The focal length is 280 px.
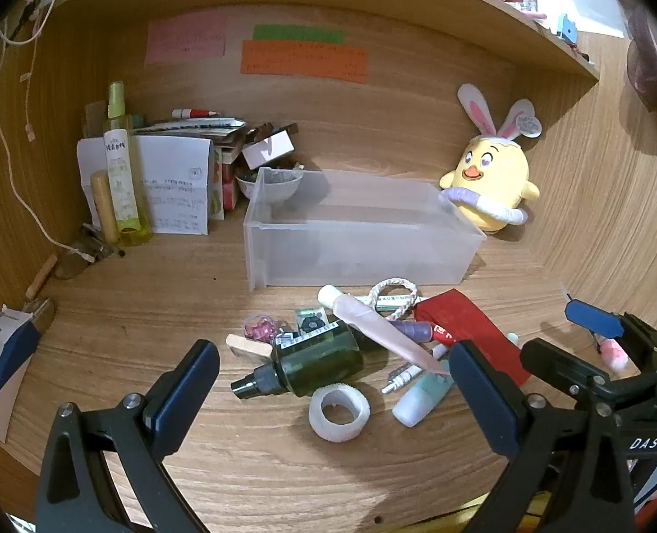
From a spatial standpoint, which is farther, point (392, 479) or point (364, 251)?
point (364, 251)

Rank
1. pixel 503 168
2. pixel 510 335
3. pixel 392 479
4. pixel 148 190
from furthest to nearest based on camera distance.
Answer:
pixel 503 168 → pixel 148 190 → pixel 510 335 → pixel 392 479

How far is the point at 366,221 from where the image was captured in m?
0.423

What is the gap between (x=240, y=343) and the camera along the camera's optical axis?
0.197 m

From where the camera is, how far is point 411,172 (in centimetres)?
50.4

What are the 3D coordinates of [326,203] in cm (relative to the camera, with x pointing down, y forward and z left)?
(-9.2, 39.8, 0.3)

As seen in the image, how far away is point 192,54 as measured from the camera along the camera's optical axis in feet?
1.026

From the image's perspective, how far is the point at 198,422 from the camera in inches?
6.27

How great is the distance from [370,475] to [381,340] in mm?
97

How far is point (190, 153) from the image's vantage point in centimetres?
28.5

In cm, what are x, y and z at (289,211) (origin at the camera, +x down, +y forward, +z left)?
(-8.0, 39.9, 5.8)

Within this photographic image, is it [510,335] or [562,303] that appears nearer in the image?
[510,335]

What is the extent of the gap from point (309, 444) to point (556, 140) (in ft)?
1.829

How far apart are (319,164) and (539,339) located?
0.444 metres

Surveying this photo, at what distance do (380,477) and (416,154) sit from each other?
511 millimetres

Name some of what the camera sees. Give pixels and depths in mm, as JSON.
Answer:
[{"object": "red pouch", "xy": [470, 328], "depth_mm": 222}, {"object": "pink tube", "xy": [375, 328], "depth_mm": 205}, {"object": "spray bottle", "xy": [123, 170], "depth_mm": 254}, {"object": "bench", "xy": [163, 297], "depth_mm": 252}, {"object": "tape roll", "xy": [339, 412], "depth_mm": 183}, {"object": "dark green bottle", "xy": [310, 362], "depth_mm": 170}]

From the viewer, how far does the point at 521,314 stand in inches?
11.27

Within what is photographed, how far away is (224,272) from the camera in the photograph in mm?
296
